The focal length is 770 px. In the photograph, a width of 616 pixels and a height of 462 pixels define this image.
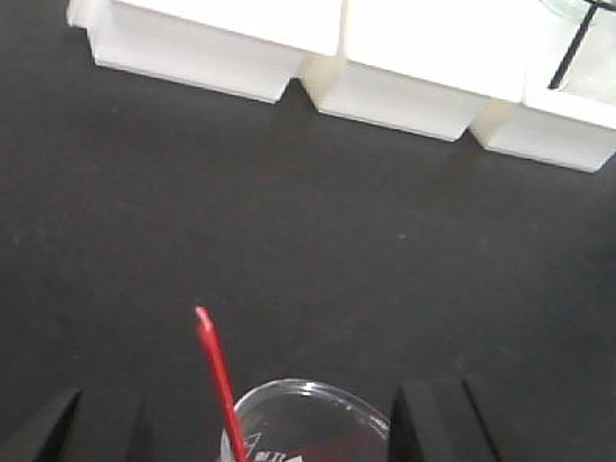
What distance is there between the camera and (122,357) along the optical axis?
0.299m

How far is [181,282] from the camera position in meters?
0.348

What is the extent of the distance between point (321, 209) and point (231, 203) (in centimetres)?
6.0

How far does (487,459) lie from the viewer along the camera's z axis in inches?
3.64

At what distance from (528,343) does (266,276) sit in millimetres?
156

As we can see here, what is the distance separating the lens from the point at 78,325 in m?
0.303

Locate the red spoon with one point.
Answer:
[237,442]

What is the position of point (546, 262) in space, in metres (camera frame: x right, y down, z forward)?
(0.158, 0.021, 0.518)

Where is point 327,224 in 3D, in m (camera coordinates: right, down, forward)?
(0.011, -0.004, 0.439)

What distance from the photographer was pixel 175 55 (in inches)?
18.26

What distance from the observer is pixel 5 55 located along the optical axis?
1.439 feet

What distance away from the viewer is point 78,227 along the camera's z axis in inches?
13.72

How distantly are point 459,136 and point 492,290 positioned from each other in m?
0.177

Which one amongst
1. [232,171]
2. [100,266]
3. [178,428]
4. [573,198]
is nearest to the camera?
[178,428]

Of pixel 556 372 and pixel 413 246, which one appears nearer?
pixel 556 372

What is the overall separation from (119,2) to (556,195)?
366 mm

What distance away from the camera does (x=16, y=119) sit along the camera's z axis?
396mm

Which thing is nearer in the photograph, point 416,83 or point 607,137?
point 416,83
